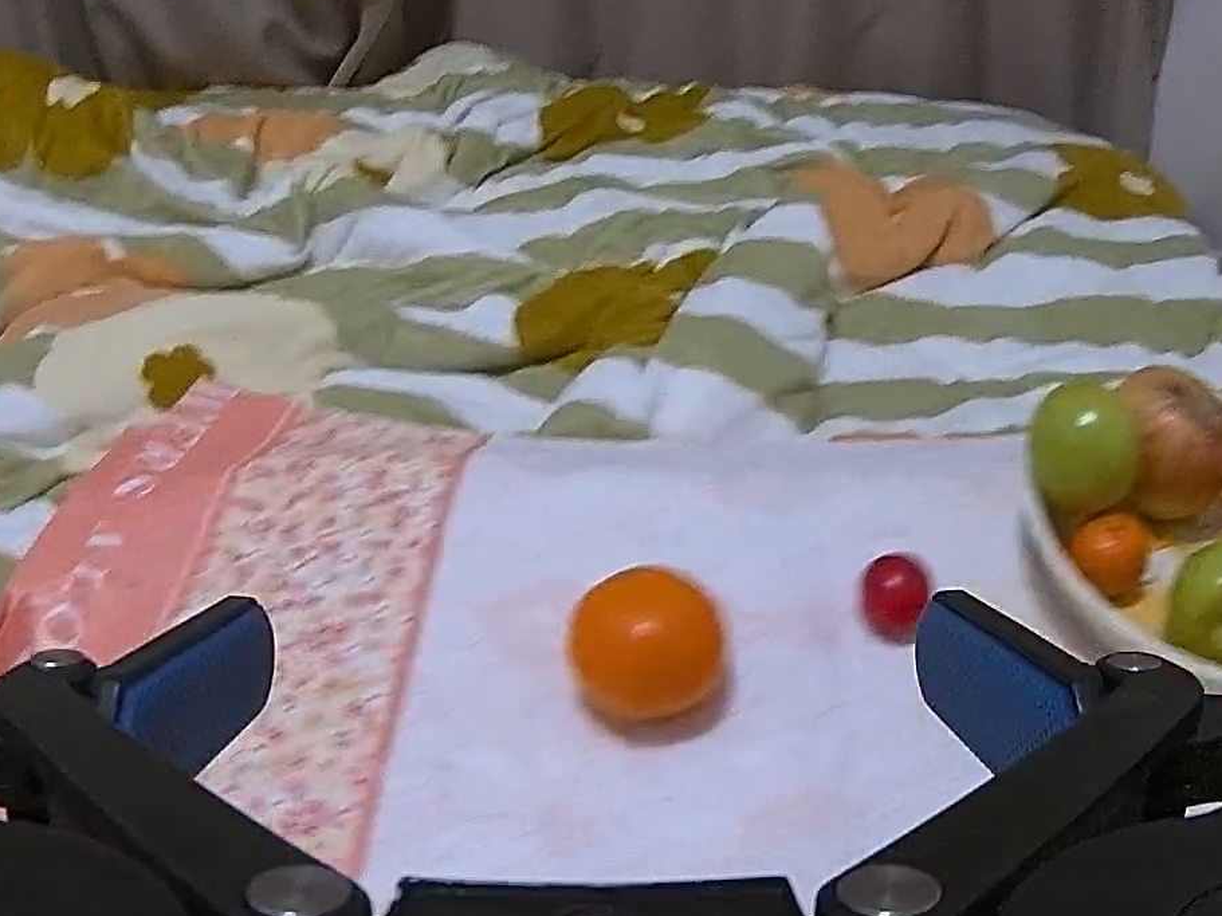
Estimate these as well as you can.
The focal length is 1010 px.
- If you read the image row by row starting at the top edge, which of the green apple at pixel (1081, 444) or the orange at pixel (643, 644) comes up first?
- The green apple.
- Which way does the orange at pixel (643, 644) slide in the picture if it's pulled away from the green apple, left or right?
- Left.
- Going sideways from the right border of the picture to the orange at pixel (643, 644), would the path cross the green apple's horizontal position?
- Yes.
